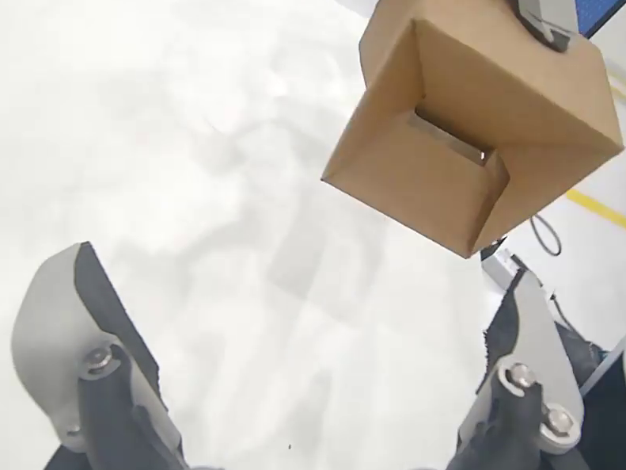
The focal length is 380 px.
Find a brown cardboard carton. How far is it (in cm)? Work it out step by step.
Pixel: (474, 125)
Endpoints: (414, 229), (524, 29)
Size in pixels = √((524 − 414)² + (229 − 29)²) = 228 px
Real size ≈ 8.7 cm
Distance = focal length × real size ÷ size in pixels = 380 × 8.7 ÷ 228 = 14.5 cm
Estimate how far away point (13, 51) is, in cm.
28.6
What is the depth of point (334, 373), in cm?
27.5
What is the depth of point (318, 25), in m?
0.49
